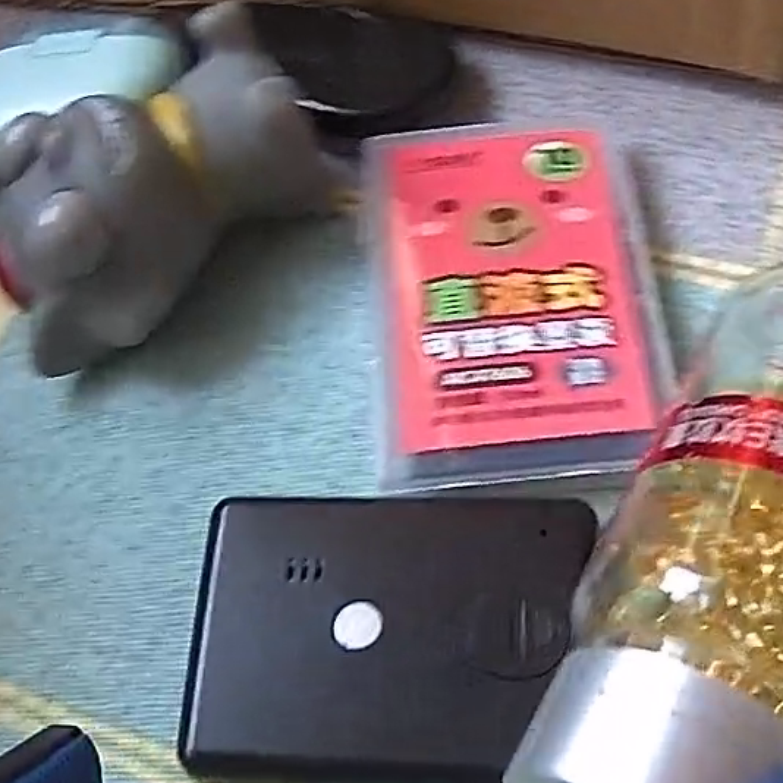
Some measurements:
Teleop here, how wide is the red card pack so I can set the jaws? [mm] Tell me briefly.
The span of the red card pack from edge to edge is 52 mm.

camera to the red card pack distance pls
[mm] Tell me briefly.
The red card pack is at a depth of 201 mm.

